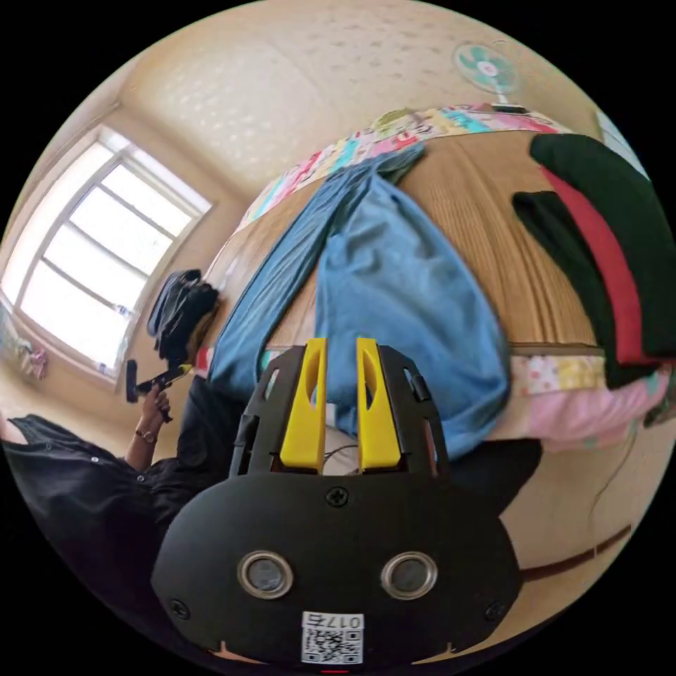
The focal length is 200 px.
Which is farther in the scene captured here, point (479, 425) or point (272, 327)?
point (272, 327)

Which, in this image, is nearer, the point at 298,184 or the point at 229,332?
the point at 229,332

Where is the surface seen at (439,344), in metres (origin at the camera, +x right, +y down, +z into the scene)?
(0.110, -0.002, 0.201)

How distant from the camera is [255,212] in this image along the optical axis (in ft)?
3.678

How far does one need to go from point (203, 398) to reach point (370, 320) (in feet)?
1.765

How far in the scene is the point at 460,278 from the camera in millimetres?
218

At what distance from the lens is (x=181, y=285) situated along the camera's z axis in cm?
63.2

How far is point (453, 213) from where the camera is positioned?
268mm

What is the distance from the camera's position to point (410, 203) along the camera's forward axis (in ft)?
1.035

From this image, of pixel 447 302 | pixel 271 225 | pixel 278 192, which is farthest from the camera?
pixel 278 192

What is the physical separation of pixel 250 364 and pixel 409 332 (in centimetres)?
32.7

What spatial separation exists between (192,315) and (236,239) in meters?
0.715

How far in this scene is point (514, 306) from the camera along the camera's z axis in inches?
6.88

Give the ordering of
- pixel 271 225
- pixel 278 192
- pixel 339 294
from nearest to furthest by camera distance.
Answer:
pixel 339 294 < pixel 271 225 < pixel 278 192

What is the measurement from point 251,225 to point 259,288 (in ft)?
2.586

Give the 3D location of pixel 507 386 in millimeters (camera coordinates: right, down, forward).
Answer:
(170, 40, 155)

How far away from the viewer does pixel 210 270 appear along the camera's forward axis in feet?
3.705

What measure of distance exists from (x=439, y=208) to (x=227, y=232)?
1983mm

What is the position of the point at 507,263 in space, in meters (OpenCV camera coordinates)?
(0.226, -0.111, 0.194)

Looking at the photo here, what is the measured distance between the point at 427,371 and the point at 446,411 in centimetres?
4.8

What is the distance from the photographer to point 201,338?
2.134 ft

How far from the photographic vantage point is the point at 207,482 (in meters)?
0.335

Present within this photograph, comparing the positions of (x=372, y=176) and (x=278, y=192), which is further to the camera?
(x=278, y=192)
